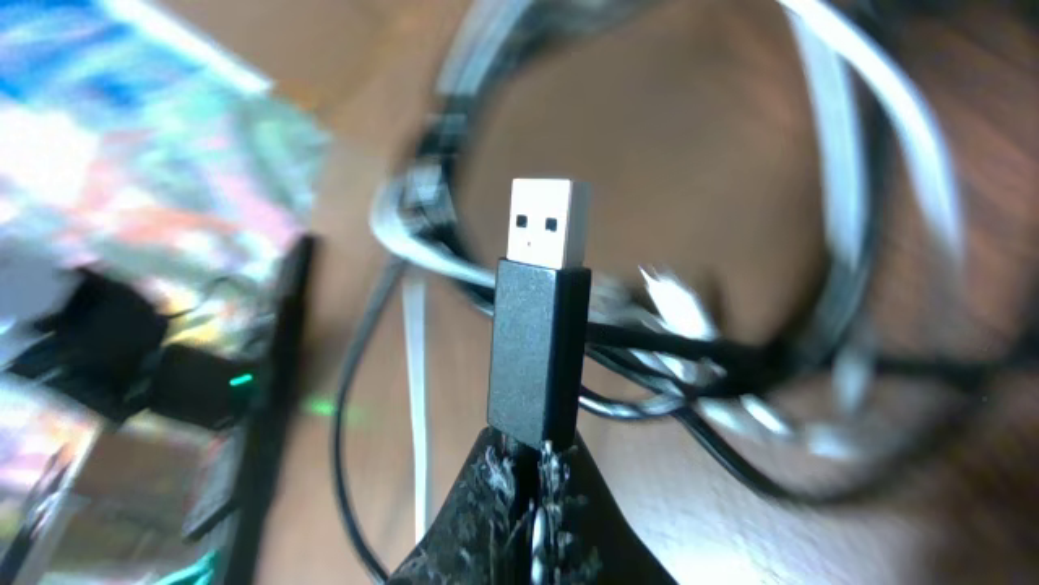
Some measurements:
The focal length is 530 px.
Lengthwise, the small black USB plug comes in at around 0.04 m.
